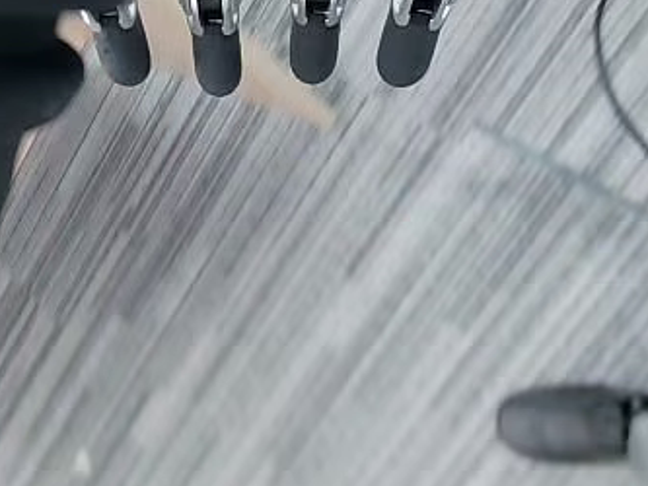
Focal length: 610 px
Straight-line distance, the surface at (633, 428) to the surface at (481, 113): 298 mm.
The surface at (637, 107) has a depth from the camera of 598 mm.
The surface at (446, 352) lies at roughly 639 mm from the camera.
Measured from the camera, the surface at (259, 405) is 694 mm away.
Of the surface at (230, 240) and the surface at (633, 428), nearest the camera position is the surface at (633, 428).
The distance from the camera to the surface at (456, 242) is 638 mm.
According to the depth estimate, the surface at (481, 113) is 633 mm from the camera.
